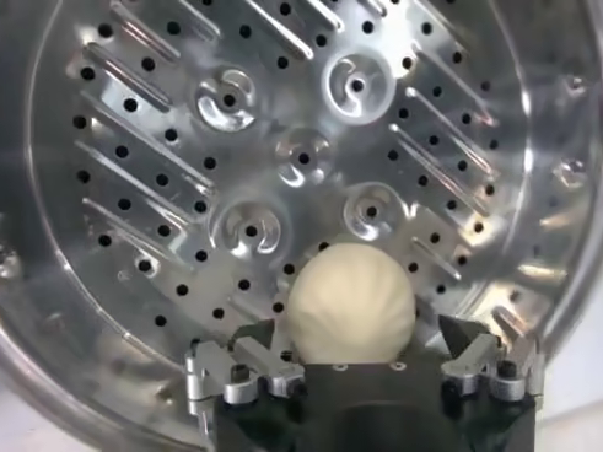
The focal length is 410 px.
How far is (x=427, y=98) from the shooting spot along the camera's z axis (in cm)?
23.3

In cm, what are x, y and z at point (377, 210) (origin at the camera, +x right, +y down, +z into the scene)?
(4.6, -0.9, 24.0)

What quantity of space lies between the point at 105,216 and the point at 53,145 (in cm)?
4.3

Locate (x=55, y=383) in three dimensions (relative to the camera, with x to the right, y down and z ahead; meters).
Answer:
(-0.098, 0.063, 0.170)

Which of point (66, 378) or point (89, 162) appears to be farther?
point (89, 162)

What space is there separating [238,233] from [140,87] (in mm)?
92

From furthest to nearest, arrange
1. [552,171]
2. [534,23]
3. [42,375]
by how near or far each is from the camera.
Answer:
[552,171] > [534,23] > [42,375]

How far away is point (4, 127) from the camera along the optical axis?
0.672 feet

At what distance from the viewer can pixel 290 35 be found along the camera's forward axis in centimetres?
22.1

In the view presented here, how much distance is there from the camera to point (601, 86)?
0.176 metres

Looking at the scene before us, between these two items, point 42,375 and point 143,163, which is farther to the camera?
point 143,163

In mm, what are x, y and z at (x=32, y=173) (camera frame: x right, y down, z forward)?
(-137, -27, 221)

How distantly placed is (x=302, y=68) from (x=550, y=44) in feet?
0.430

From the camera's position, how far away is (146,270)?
238mm

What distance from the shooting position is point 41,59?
0.696 ft

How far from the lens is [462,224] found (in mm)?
247

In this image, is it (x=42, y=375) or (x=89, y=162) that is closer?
(x=42, y=375)

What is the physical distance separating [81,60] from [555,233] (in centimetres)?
26.5

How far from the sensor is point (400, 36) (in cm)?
22.6

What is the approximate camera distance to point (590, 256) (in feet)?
0.605

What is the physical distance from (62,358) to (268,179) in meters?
0.130

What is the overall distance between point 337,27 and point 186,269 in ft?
0.525

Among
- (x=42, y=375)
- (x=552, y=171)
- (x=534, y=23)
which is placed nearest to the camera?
(x=42, y=375)
